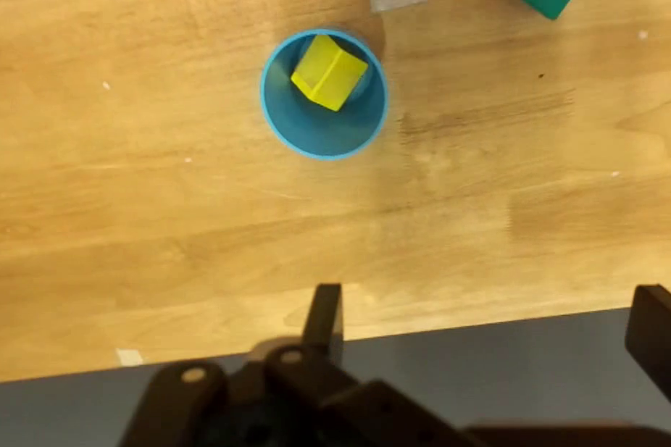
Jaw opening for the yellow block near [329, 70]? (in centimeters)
About 4.0 centimeters.
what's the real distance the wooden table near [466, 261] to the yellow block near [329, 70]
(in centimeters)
About 20.8 centimeters.
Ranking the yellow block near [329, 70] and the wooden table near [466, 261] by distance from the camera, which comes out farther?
The wooden table.
